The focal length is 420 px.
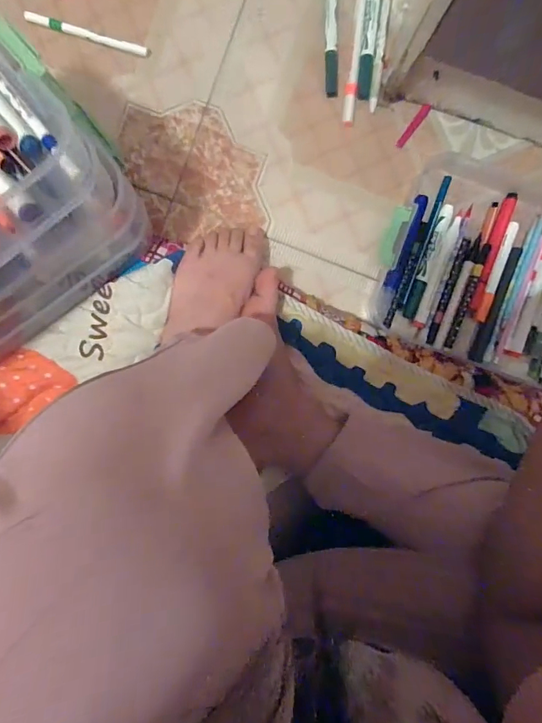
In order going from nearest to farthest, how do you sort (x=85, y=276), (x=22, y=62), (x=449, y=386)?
(x=22, y=62) → (x=85, y=276) → (x=449, y=386)

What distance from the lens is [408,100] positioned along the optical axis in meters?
0.488

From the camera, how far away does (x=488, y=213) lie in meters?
0.496

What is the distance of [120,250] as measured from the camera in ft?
1.359

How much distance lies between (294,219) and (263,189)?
51 mm

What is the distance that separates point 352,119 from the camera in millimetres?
488

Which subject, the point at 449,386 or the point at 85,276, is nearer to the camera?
the point at 85,276

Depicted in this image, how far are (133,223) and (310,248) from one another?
0.207 meters

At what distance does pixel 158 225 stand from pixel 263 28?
0.258 metres

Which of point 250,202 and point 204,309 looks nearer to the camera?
point 204,309

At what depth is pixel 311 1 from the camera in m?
0.474

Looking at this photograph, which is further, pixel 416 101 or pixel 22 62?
pixel 416 101

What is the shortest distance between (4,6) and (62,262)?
361 mm

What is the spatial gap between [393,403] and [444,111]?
1.176 feet

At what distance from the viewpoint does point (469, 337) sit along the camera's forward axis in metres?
0.506

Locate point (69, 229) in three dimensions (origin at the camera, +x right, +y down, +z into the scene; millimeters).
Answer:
(-162, -106, 341)

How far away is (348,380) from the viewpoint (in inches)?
18.14

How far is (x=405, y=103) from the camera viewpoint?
49.1cm

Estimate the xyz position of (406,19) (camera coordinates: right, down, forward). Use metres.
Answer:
(0.159, -0.400, 0.479)

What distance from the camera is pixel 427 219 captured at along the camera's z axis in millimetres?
493

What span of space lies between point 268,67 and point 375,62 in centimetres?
12.4

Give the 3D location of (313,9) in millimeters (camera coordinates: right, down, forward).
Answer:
(49, -407, 475)

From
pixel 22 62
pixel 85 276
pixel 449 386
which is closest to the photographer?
pixel 22 62
